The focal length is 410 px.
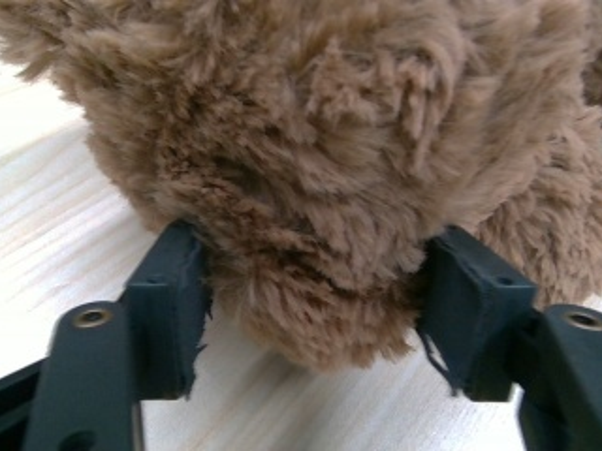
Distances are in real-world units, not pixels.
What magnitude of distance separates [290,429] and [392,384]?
36 mm

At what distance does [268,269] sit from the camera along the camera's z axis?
88mm

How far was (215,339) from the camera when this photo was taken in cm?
13.3

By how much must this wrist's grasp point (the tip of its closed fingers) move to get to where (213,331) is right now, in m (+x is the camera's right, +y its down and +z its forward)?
(-0.031, 0.028, 0.020)

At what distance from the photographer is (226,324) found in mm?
135

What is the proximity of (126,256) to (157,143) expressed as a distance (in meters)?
0.08

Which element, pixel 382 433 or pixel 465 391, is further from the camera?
pixel 382 433

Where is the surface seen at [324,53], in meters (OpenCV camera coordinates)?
(0.004, -0.029, 0.070)

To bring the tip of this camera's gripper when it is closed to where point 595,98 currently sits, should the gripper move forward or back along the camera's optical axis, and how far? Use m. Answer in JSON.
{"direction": "forward", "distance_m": 0.118}

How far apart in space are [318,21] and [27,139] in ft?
0.55

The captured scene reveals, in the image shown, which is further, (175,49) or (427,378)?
(427,378)

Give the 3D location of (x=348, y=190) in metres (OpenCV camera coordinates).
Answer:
(0.009, -0.007, 0.079)

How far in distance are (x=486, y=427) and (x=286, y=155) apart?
0.357 feet

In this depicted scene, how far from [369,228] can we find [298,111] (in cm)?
2.7

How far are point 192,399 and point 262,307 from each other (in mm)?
53

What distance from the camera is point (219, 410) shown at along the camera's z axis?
120 millimetres

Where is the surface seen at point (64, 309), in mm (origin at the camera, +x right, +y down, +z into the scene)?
(-79, 28, 132)

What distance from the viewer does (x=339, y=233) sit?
81 millimetres

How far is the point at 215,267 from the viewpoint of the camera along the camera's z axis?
94mm

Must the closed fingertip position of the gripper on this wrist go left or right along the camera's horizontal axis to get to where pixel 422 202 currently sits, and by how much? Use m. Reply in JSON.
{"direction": "right", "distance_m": 0.022}

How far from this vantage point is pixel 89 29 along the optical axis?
7.8cm

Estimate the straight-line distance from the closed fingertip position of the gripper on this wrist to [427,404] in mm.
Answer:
63

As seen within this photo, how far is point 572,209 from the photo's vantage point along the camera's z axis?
0.375 feet

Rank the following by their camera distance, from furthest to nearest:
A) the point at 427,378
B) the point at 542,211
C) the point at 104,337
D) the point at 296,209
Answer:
the point at 427,378, the point at 542,211, the point at 296,209, the point at 104,337

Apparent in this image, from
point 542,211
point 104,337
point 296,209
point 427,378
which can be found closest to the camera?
point 104,337

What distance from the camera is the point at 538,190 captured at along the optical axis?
113 mm

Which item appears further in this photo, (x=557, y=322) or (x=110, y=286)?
(x=110, y=286)
